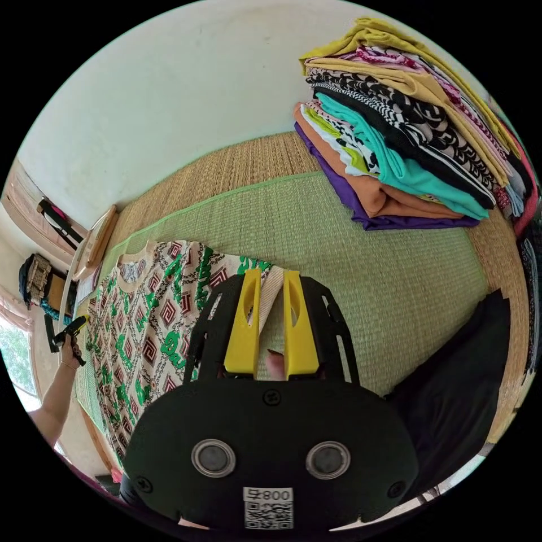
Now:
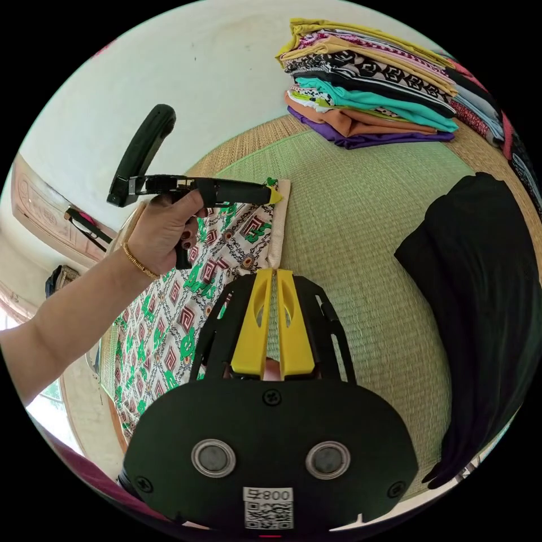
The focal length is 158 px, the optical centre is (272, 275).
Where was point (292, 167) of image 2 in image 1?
[291, 241]
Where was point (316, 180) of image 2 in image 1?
[320, 275]
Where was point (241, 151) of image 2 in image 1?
[229, 177]
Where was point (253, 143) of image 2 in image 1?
[245, 167]
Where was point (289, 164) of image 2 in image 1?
[289, 228]
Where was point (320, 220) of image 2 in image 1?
hidden
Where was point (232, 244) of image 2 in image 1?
hidden
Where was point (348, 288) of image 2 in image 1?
hidden
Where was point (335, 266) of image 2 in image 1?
hidden
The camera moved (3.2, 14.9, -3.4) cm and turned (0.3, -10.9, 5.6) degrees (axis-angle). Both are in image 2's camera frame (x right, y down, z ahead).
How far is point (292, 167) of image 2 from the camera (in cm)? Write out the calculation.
Same point in image 1: (291, 241)
Lens distortion: too large to triangulate
Depth ≈ 27.0 cm
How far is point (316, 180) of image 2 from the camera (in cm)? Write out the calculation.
Same point in image 1: (320, 275)
Lens distortion: too large to triangulate
Depth ≈ 23.0 cm
